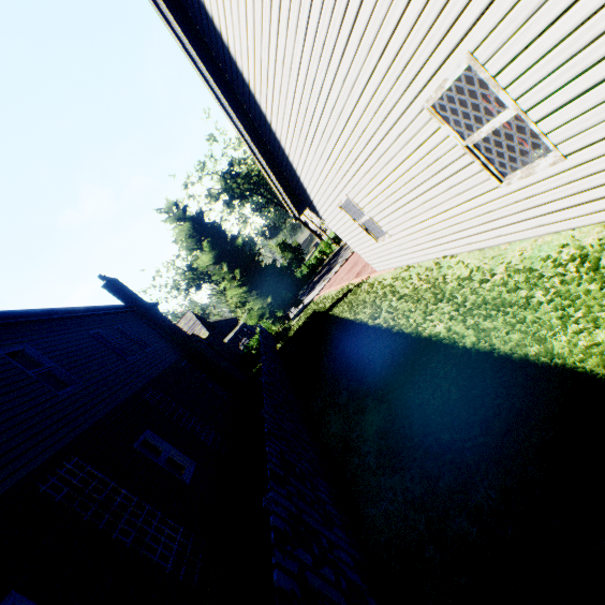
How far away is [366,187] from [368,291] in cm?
364

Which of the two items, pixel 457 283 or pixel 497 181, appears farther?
pixel 457 283

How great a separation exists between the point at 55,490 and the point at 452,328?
6.76 metres

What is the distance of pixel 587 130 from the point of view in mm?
3351

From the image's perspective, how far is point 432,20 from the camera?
11.8ft

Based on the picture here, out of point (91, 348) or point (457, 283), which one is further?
point (91, 348)

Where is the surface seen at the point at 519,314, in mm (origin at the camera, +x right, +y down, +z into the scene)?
(2640, 152, 4055)

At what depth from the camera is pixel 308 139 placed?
7.62 m

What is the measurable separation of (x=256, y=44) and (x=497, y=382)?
6.54m

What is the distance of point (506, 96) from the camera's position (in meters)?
3.64

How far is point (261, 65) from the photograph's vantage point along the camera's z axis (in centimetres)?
656

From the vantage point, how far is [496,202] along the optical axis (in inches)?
199

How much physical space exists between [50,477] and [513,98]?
838cm

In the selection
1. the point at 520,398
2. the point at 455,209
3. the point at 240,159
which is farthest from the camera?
the point at 240,159

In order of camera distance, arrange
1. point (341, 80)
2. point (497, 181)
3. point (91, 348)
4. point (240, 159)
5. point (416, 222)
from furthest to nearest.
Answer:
point (240, 159) → point (91, 348) → point (416, 222) → point (341, 80) → point (497, 181)

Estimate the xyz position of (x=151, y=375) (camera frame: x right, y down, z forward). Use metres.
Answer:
(-5.24, 2.58, 12.15)

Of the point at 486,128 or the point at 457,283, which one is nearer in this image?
the point at 486,128

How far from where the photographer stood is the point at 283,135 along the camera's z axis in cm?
831

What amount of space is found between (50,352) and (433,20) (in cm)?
1041

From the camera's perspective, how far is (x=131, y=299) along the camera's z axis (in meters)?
17.4

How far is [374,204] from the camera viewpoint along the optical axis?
788cm

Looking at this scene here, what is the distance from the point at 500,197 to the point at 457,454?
3.68 m

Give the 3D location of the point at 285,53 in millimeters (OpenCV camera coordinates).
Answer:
(-254, -4053, 5738)
